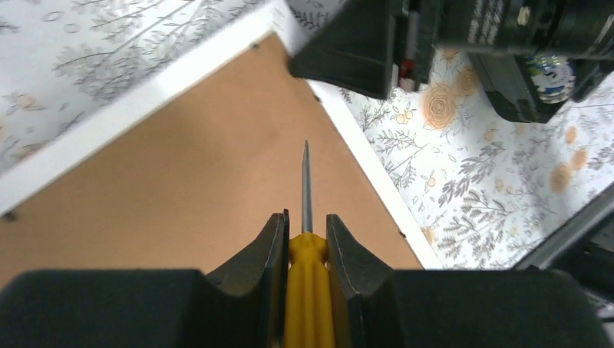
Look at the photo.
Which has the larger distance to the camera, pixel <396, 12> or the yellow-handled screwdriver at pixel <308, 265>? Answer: Pixel <396, 12>.
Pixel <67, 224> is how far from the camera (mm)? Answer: Approximately 220 mm.
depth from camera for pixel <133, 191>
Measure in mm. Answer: Approximately 226 mm.
